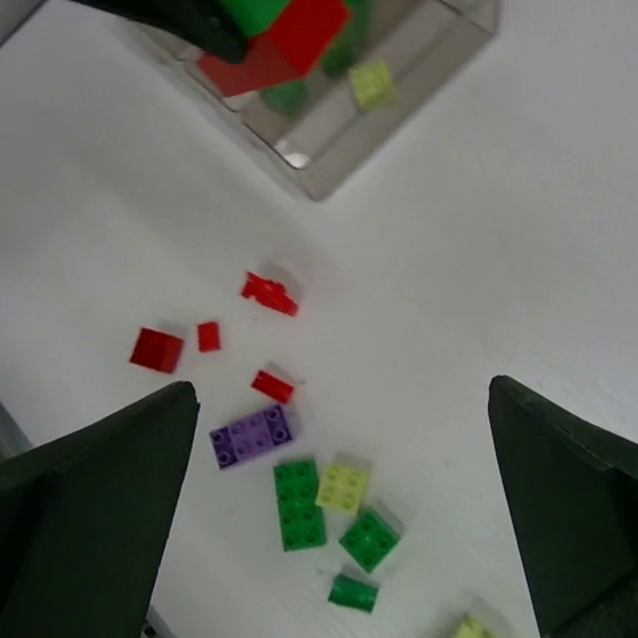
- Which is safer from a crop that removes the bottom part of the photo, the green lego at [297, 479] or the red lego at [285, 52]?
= the red lego
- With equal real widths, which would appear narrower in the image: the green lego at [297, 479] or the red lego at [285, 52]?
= the green lego
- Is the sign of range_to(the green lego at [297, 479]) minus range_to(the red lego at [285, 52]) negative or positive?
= positive
